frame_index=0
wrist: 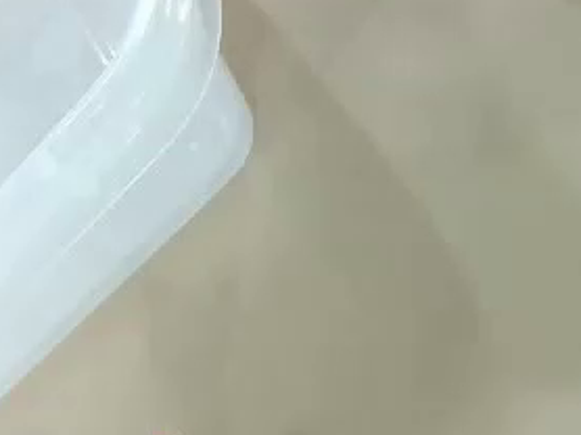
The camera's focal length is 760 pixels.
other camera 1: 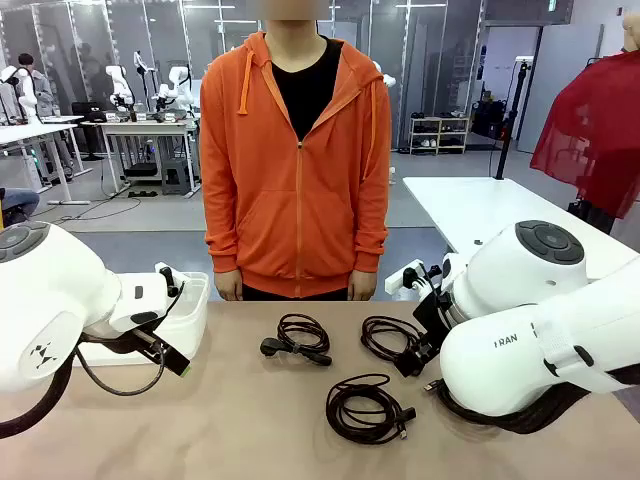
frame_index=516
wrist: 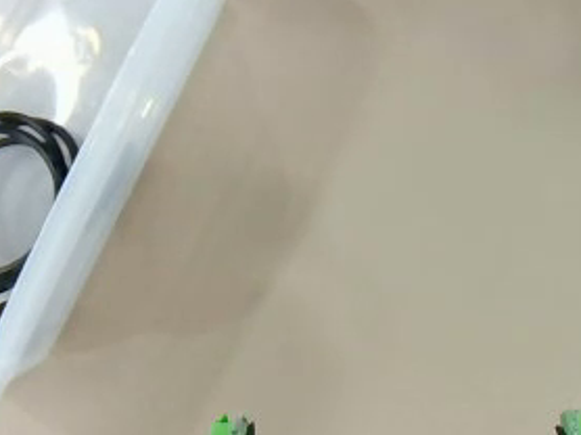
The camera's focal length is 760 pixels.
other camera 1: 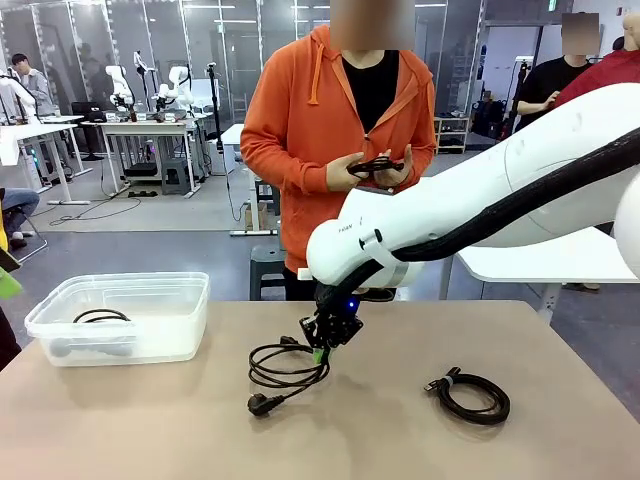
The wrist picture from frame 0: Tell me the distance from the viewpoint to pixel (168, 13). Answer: 0.153 metres
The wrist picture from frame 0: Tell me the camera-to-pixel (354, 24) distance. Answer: 0.264 metres
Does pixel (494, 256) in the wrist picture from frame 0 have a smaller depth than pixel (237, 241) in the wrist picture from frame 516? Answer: yes
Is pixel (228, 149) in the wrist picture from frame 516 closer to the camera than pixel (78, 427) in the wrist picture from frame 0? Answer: no
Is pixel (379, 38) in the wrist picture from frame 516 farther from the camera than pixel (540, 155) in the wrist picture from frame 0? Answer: yes
